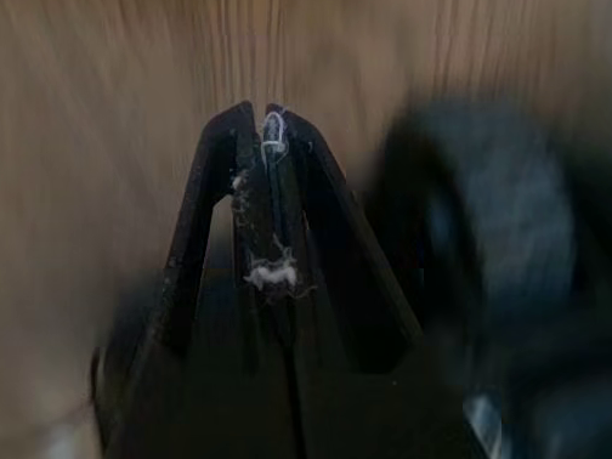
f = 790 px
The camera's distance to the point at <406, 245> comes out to 48.0cm.
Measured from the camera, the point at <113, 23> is 37.8cm away.
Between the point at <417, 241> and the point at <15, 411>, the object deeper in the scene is the point at <15, 411>.
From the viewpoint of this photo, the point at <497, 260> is 42.6cm away.
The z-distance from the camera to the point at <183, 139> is 47.7cm.
